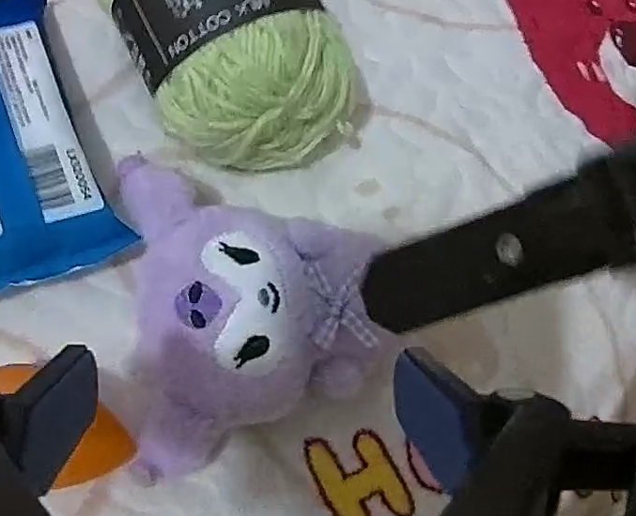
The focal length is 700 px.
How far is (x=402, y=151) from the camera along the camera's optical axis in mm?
319

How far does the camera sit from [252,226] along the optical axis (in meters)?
0.240

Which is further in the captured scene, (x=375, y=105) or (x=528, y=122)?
(x=528, y=122)

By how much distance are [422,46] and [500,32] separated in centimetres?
6.2

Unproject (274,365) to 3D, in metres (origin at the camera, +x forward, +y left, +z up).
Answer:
(0.226, 0.014, -0.035)

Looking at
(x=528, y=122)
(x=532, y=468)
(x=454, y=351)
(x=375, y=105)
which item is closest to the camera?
(x=532, y=468)

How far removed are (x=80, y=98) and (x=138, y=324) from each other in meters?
0.101

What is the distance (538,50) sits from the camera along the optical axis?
15.28 inches

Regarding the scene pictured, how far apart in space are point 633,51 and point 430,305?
0.382 meters

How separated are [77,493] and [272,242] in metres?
0.108

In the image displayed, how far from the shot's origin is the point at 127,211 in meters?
0.252

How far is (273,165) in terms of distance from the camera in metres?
0.287

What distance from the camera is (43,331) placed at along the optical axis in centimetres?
22.7

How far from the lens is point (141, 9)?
0.790ft

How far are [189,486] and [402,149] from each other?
17.7 cm

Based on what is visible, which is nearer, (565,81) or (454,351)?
(454,351)

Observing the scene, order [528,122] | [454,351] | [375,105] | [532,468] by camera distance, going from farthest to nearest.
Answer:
[528,122], [375,105], [454,351], [532,468]

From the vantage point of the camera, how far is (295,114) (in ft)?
0.837

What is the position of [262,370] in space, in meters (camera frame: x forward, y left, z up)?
(0.224, 0.017, -0.036)

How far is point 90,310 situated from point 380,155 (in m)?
0.147

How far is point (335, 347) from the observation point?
23.9 cm

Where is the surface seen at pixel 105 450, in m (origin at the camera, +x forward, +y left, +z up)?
(0.209, 0.066, -0.062)
